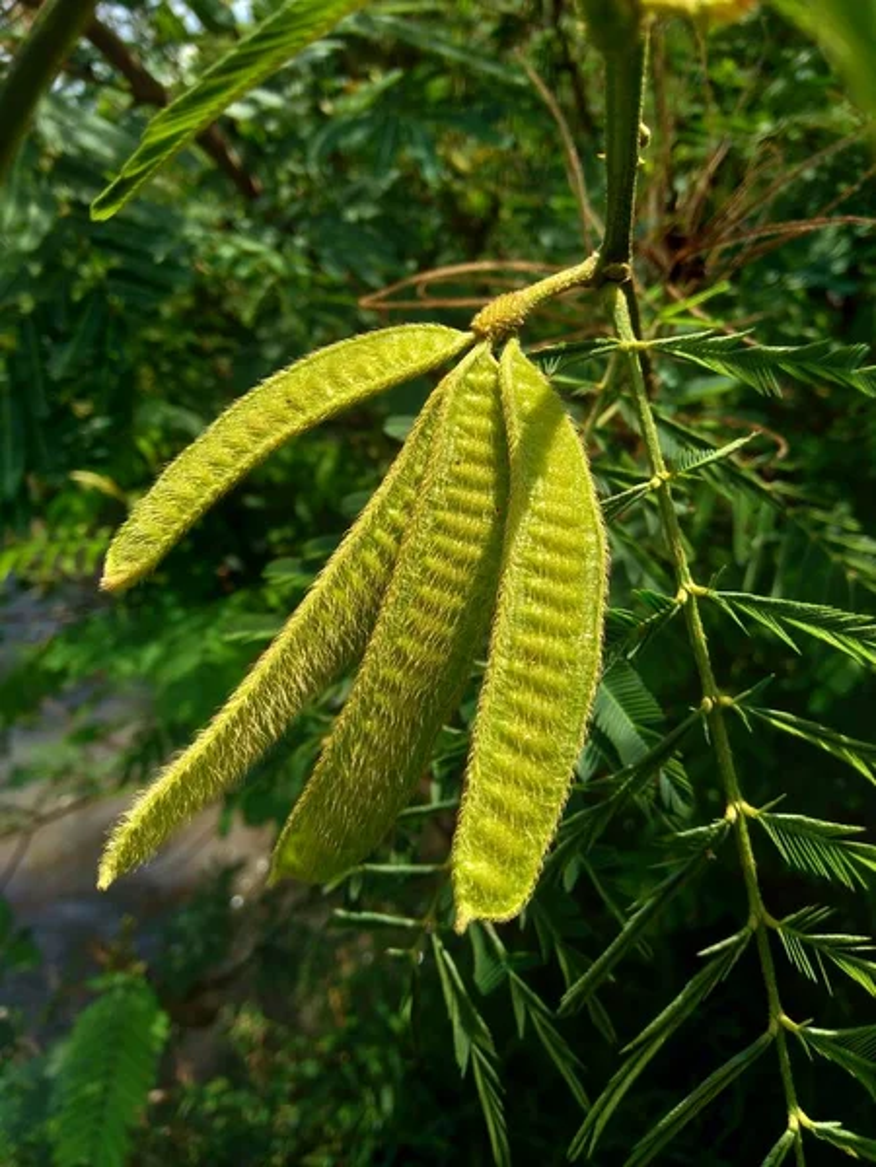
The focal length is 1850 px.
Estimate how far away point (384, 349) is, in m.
0.214
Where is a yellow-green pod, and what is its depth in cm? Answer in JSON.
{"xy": [534, 656], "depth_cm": 20.1}
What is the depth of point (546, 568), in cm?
20.2
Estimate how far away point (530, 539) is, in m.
0.202
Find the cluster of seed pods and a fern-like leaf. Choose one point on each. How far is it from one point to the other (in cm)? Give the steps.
Cluster of seed pods: pixel (403, 617), depth ≈ 20.9 cm
Fern-like leaf: pixel (657, 1041), depth ≈ 21.8 cm
Offset in the image plane ≈ 5.8 cm
Depth offset = 21.8 - 20.9 = 0.9 cm
Straight-line distance = √(offset in the image plane² + depth offset²) = √(5.8² + 0.9²) = 5.9 cm
